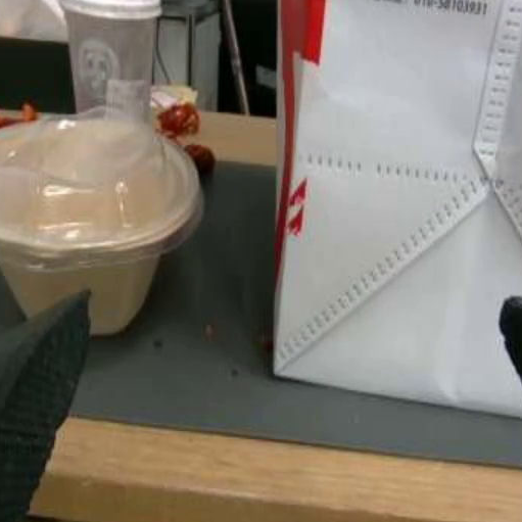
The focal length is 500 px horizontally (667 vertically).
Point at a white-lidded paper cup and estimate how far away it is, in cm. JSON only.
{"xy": [109, 34], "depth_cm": 42.2}
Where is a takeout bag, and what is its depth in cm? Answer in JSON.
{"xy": [496, 150], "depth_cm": 23.7}
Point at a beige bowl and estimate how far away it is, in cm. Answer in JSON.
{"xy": [72, 212], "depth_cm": 27.8}
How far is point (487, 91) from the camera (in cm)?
23.0
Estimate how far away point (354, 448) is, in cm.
25.3
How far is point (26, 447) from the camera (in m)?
0.091
